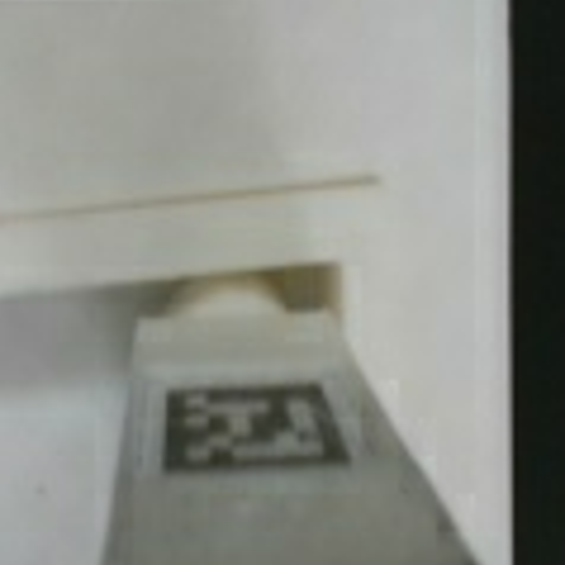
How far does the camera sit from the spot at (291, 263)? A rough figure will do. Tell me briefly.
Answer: Its depth is about 12 centimetres.
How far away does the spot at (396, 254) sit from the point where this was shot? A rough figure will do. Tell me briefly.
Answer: 12 centimetres from the camera.
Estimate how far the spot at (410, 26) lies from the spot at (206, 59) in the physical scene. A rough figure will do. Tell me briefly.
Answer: It's about 3 centimetres.
